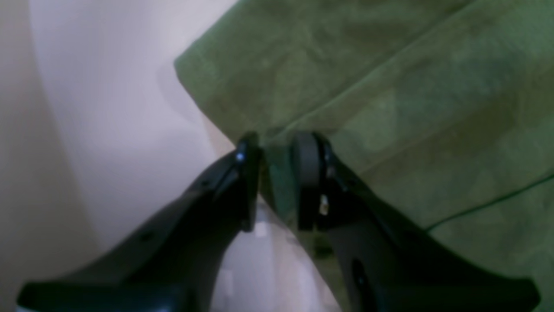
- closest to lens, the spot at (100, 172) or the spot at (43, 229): The spot at (100, 172)
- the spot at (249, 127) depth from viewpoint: 117 mm
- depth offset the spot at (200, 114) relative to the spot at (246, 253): -24 mm
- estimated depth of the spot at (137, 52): 123 mm
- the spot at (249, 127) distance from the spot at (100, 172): 117 mm
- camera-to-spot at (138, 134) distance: 140 mm
